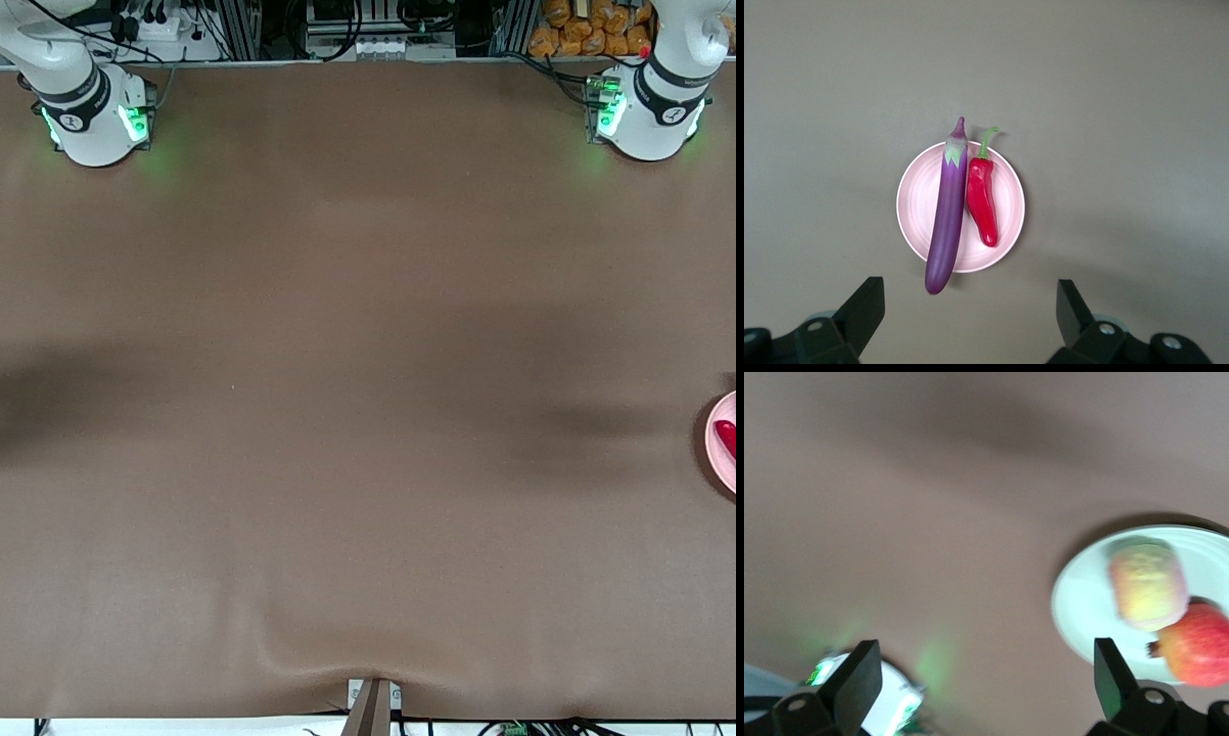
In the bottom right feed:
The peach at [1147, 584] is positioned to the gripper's right.
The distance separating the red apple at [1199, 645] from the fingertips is 26.0 centimetres.
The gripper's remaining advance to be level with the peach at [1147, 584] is 14.3 centimetres.
